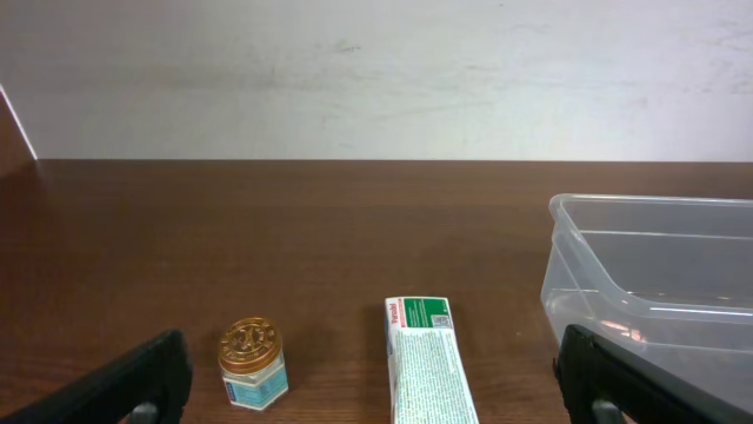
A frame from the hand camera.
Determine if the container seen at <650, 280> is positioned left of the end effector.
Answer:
no
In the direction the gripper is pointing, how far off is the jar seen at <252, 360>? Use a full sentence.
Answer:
The axial distance from the jaws to the jar seen at <252, 360> is 10.1 centimetres.
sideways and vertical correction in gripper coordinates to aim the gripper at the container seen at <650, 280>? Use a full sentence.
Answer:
The sideways and vertical offset from the gripper's axis to the container seen at <650, 280> is 24.8 centimetres right and 13.4 centimetres down.
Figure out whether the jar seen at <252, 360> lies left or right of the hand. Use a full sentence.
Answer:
With the gripper as reference, the jar seen at <252, 360> sits to the left.
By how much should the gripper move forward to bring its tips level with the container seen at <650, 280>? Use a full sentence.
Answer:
Along the tool axis, the container seen at <650, 280> sits beyond the tool tip by 21.2 centimetres.
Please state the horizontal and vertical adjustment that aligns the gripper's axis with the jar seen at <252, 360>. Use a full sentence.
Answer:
The in-plane displacement from the gripper axis to the jar seen at <252, 360> amounts to 7.7 centimetres left and 11.5 centimetres down.
